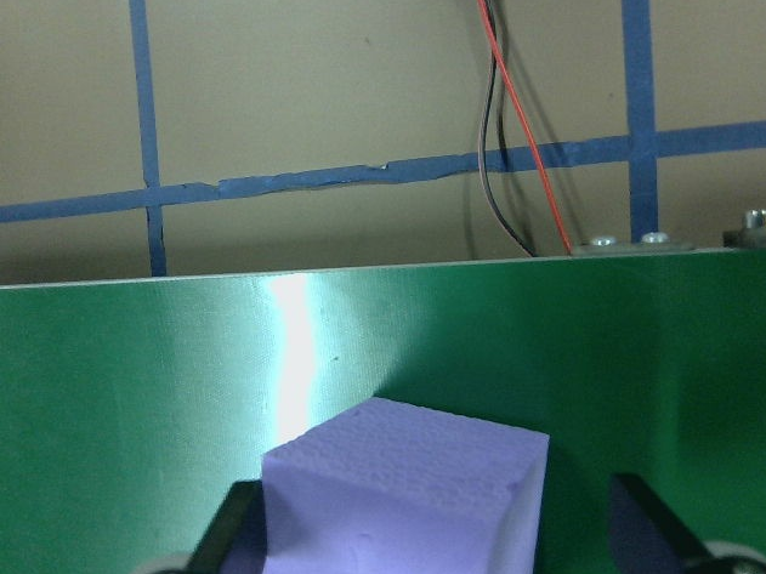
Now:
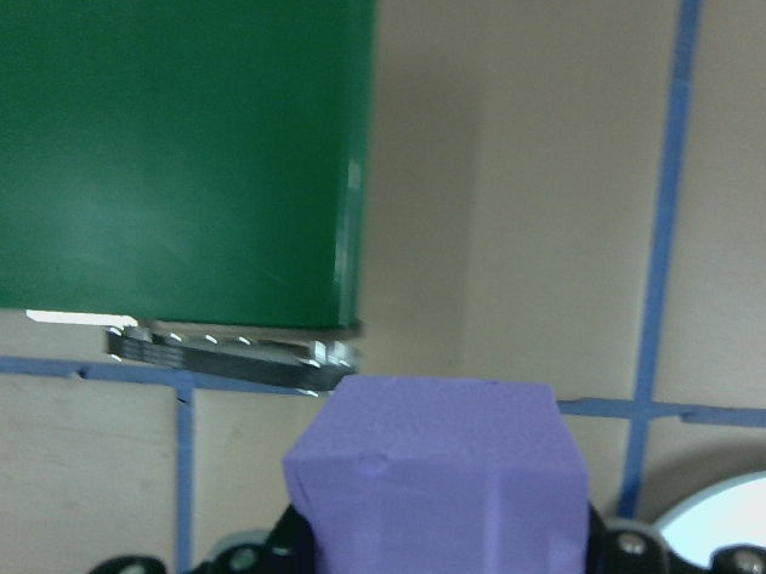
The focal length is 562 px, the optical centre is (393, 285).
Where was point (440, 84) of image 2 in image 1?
out of view
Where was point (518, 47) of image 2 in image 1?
out of view
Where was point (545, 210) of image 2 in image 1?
out of view
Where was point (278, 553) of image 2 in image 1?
on the gripper
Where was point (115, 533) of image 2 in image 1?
out of view
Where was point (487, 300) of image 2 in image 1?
out of view
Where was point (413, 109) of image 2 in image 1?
out of view
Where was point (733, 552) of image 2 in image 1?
on the gripper
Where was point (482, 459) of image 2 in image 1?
moved
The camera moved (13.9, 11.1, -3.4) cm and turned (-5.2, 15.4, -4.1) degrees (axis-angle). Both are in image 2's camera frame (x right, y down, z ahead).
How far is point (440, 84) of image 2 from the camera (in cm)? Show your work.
Match in image 1: out of view, so can't triangulate
Depth by eye ≈ 27.4 cm
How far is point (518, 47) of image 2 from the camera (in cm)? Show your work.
Match in image 1: out of view, so can't triangulate
Depth by eye ≈ 26.9 cm
